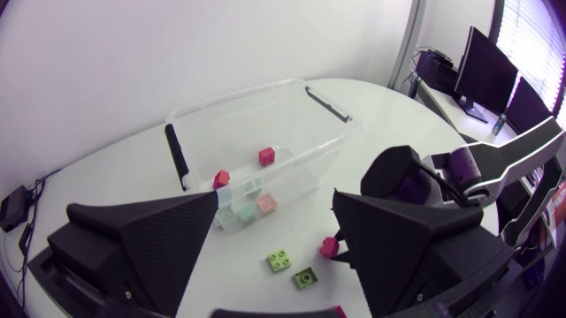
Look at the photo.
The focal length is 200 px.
[request] How much distance separates the camera from the container at (329, 108)? Answer in centimetres. A rough figure will do. Digits only.
[reply] 37
[request] Which is the more distant of the point at (217, 139) and the point at (374, 206)?
[reply] point at (217, 139)
[request] How far does the point at (284, 191) lie from the point of view of this shot? Answer in centimetres. A rough figure will do. Digits only.
[reply] 32
[request] Which has the lower depth value, the point at (214, 268) or the point at (256, 56)?
[reply] point at (214, 268)
[request] Between the point at (350, 146) and the point at (317, 175), which is further from where the shot was taken?
[reply] point at (350, 146)
[request] How far apart, point to point, are the point at (214, 268) and the container at (329, 108)? Answer in centimetres. A rough figure will do. Digits only.
[reply] 36
